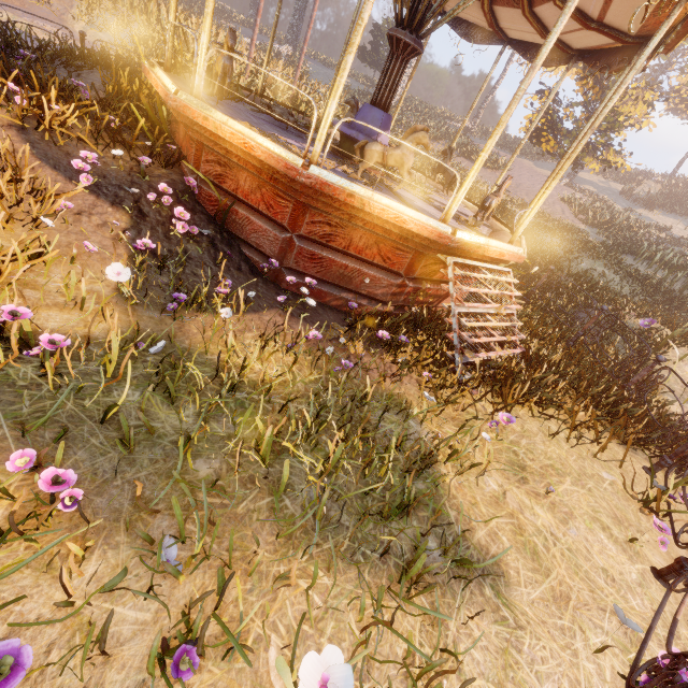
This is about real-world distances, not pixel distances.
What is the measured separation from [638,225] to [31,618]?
3221cm

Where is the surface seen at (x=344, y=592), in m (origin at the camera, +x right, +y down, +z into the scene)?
(0.00, 1.46, 2.02)

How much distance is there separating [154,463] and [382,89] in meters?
7.36

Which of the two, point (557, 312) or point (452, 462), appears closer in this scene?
point (452, 462)

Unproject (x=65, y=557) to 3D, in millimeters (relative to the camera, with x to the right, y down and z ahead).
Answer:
(-1355, 1036, 1671)

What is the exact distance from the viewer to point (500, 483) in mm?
3494

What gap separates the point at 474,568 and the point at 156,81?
682cm

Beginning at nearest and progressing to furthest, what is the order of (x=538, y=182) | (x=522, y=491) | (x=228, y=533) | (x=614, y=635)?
1. (x=228, y=533)
2. (x=614, y=635)
3. (x=522, y=491)
4. (x=538, y=182)

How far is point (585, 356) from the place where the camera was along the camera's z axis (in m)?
7.42

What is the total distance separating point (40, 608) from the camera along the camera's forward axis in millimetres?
1504

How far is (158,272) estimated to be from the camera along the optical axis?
13.8 feet

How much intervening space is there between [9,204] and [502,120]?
5.49 m

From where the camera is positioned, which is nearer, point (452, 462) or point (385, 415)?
point (452, 462)

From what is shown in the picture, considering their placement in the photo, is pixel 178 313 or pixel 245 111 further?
pixel 245 111

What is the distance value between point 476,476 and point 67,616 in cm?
314

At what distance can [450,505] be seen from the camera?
292 cm

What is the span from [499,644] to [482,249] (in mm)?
4440

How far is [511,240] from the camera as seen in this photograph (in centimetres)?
587

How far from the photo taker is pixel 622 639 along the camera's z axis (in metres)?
2.50

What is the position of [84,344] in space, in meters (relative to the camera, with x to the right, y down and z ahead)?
(-1.95, 0.00, 2.58)

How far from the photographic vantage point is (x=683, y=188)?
36062mm

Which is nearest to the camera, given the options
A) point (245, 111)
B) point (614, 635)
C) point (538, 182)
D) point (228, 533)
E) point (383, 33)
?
point (228, 533)

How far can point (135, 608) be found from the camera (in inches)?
64.4
